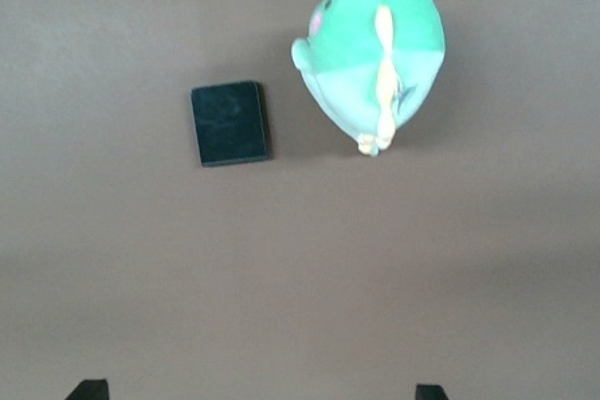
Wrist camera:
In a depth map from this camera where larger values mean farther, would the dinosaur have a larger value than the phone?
no
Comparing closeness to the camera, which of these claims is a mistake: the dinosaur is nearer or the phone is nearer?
the phone is nearer
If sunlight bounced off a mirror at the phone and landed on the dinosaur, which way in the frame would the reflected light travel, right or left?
right
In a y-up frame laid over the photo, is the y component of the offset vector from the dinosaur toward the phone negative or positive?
negative
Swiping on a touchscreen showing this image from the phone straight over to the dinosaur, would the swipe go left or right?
right
